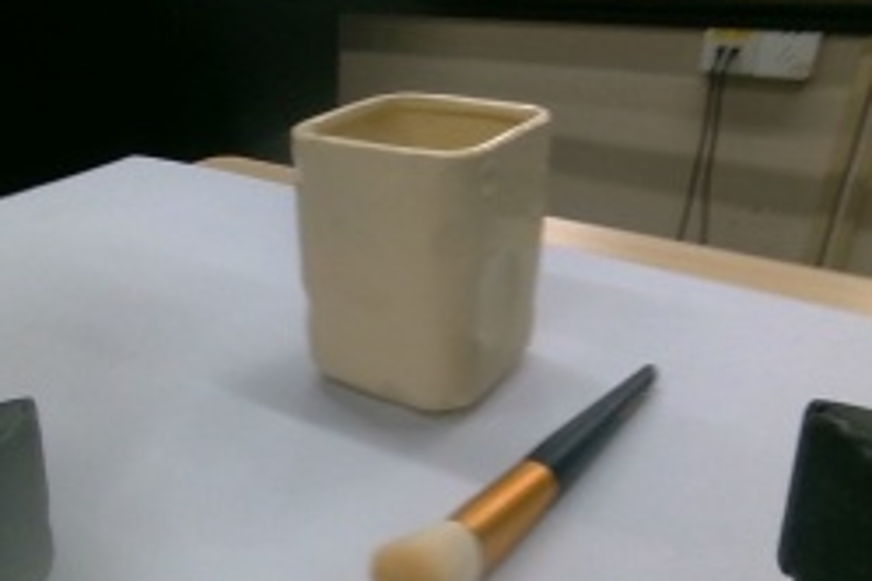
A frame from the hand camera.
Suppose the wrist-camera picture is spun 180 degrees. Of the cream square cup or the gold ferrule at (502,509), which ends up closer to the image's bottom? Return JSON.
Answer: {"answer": "the cream square cup"}
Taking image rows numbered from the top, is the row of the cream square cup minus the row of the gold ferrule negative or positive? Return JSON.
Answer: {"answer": "negative"}
